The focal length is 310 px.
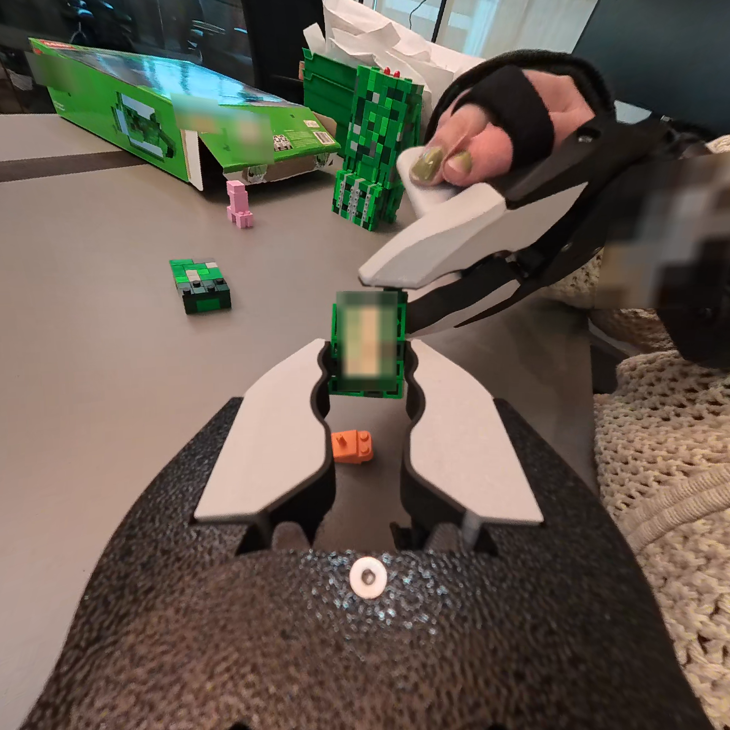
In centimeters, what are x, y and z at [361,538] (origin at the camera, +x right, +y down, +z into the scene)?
(-0.2, 8.5, 15.0)

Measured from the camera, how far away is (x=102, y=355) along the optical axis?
188 mm

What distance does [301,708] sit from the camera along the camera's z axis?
38 millimetres

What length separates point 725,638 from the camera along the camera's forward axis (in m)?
0.097

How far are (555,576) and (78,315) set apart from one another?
28.0cm

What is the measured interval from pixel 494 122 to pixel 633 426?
0.183 metres

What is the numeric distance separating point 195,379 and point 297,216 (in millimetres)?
269

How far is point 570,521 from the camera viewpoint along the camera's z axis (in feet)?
0.203

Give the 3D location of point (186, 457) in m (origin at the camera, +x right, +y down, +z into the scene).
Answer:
(-0.043, 0.022, 0.074)

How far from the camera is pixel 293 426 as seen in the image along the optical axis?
8.3cm

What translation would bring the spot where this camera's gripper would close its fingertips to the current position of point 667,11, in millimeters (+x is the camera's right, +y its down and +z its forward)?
(1596, -1861, 1475)

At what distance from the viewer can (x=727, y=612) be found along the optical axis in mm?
97

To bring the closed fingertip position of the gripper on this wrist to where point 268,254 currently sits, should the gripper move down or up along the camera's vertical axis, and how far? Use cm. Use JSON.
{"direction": "up", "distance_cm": 10.2}

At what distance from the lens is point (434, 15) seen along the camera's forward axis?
2968 millimetres

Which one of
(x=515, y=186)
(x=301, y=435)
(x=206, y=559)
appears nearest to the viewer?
(x=206, y=559)

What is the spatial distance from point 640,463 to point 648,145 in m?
0.145

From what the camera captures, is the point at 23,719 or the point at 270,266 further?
the point at 270,266

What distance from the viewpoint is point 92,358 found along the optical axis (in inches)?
7.31

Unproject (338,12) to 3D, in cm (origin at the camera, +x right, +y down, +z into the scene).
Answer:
(-3.9, -52.7, 45.8)

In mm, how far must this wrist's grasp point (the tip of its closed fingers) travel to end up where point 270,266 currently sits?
194

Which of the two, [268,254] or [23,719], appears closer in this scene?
[23,719]

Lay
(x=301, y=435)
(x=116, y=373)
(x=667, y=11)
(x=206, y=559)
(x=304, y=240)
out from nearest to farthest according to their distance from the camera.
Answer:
(x=206, y=559) < (x=301, y=435) < (x=116, y=373) < (x=304, y=240) < (x=667, y=11)

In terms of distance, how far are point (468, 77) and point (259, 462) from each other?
183mm

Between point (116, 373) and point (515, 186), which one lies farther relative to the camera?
point (116, 373)

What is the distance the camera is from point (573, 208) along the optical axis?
0.132 meters

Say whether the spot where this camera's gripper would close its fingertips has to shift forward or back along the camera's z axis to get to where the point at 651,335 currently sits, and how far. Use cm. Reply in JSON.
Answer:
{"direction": "forward", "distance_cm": 12.9}

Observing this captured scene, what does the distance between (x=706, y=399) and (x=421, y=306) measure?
0.469 ft
